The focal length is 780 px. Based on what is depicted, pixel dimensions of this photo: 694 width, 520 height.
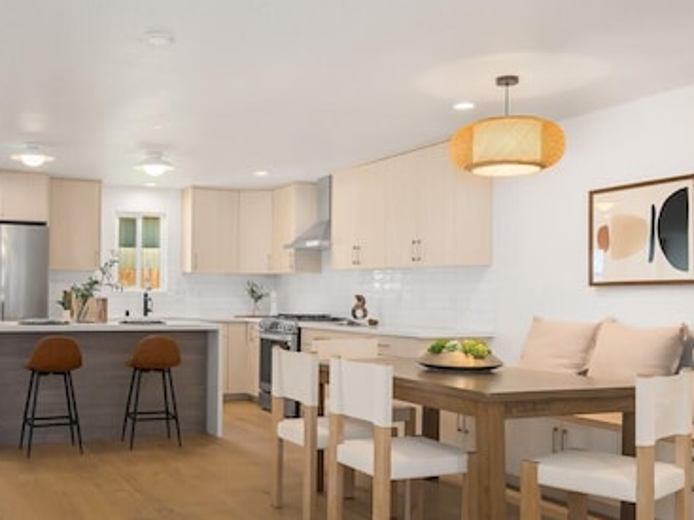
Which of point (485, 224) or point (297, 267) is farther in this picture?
point (297, 267)

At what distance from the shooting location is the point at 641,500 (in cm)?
313

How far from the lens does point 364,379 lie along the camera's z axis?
3.58 meters

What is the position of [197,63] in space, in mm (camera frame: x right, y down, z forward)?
(-797, -1045, 4125)

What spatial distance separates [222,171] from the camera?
297 inches

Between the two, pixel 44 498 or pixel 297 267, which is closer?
pixel 44 498

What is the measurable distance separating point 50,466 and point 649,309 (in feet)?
13.1

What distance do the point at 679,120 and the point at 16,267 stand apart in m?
5.72

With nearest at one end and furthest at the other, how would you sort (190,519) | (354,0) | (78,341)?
(354,0)
(190,519)
(78,341)

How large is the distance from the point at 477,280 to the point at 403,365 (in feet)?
7.27

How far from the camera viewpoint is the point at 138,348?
5.70 m

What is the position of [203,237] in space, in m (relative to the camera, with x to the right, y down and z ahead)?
(-1.61, -0.25, 8.62)

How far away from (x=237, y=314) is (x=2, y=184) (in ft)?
10.1

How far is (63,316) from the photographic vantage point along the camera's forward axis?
316 inches

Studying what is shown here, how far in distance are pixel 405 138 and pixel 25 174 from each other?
3.82 m

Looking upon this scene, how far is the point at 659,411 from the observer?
3231 millimetres

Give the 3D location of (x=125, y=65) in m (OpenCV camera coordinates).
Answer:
(-1.19, -1.05, 4.12)

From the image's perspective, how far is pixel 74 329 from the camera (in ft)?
19.3

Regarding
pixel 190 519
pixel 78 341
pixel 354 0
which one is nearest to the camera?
pixel 354 0

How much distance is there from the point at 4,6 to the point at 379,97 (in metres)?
2.31

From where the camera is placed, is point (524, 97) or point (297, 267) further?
point (297, 267)

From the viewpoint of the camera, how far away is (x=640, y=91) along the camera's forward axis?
16.0 feet

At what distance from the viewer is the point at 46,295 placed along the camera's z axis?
7360mm
